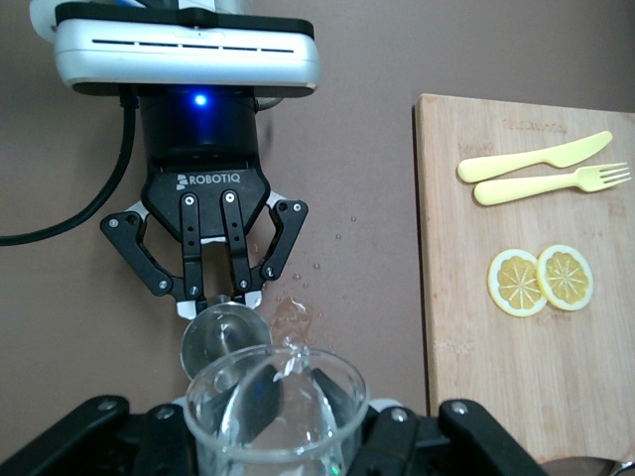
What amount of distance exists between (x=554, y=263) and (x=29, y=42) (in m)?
0.525

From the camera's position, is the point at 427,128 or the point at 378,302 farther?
the point at 427,128

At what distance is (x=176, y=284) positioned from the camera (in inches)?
8.72

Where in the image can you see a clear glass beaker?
(276, 407)

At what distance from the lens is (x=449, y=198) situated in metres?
0.351

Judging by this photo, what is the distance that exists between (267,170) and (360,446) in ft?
0.962

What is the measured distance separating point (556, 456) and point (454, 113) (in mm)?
312

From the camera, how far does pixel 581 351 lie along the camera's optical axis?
0.334m

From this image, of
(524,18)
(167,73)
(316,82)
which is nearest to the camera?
(167,73)

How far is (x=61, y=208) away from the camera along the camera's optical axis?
32.5cm

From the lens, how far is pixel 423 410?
12.73 inches

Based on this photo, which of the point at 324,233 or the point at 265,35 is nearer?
the point at 265,35

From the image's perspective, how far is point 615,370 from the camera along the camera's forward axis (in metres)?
0.334

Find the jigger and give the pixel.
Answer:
[223,338]

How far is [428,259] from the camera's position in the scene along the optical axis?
0.338m

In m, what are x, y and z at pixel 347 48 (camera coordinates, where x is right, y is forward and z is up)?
(0.029, 0.398, 0.200)

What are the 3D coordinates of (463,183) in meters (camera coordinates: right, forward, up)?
(0.133, 0.356, 0.052)

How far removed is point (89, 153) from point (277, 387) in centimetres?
31.4

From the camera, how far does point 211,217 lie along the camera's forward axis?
0.744 feet
